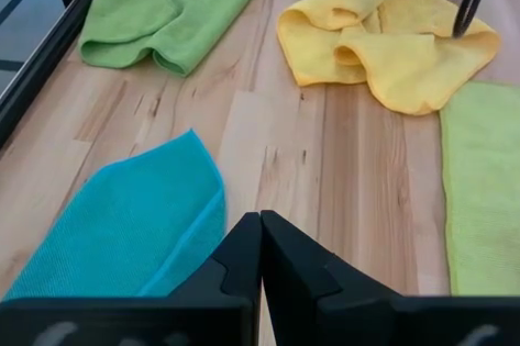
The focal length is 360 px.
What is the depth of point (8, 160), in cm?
35.6
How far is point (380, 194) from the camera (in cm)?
30.9
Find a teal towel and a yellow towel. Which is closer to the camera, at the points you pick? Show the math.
Teal towel: pixel (137, 232), depth ~ 29.9 cm
Yellow towel: pixel (365, 33), depth ~ 38.2 cm
Compare the depths: 29.9 < 38.2
Closer: teal towel
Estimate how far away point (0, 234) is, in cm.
31.0
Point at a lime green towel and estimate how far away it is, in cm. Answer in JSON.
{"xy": [506, 123], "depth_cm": 34.2}
